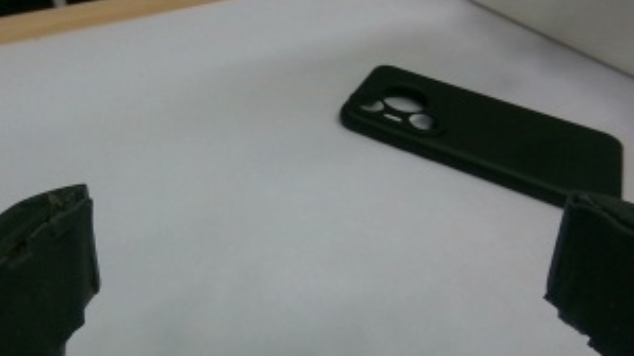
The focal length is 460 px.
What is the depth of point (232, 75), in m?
0.330
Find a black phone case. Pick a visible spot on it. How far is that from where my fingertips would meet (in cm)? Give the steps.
Where the fingertips would meet: pixel (319, 219), depth: about 11.4 cm
Black phone case: pixel (537, 153), depth: about 27.0 cm
Ahead = object depth - fingertip depth = 27.0 - 11.4 = 15.6 cm
Right of the fingertips: about 14.2 cm
Down from the fingertips: about -2.9 cm
Straight-line distance = sqrt(ahead^2 + right^2 + down^2) = sqrt(15.6^2 + 14.2^2 + (-2.9)^2) = 21.3 cm
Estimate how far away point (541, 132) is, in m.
0.284
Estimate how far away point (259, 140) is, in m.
0.279
